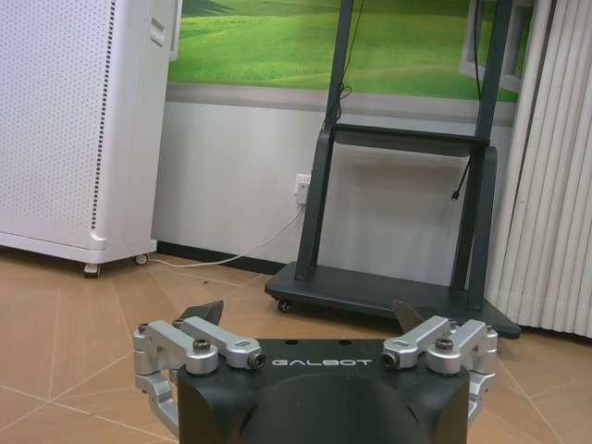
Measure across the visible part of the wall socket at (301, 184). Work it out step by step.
Actual size ≈ 12.0 cm
Edge pixels: (300, 204), (303, 174)
Size in pixels = √((303 - 300)² + (204 - 174)²) = 30 px
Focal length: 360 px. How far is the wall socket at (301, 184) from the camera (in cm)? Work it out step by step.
Depth = focal length × actual size / size in pixels = 360 × 12.0 / 30 = 144.0 cm
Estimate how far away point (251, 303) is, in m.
1.12
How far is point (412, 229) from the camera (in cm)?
137.4
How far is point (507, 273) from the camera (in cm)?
116.6
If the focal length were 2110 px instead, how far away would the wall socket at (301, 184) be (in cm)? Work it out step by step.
Depth = focal length × actual size / size in pixels = 2110 × 12.0 / 30 = 844.0 cm
